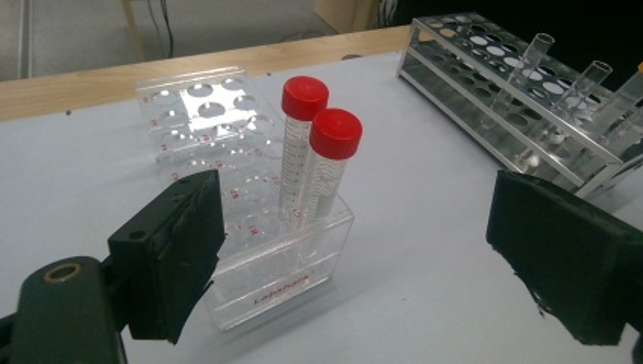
Q1. Verify: width of the red cap at (335, 131) > 40 mm? Return JSON.
A1. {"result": false}

Q2. When you look at this photo, can you tell me which of the two, the metal rack at (463, 52) or the red cap at (335, 131), is positioned farther away from the camera that took it? Return JSON.
A2. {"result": "metal rack"}

Q3. Next, the distance between the metal rack at (463, 52) and the red cap at (335, 131). [mm] Return JSON.
A3. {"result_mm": 265}

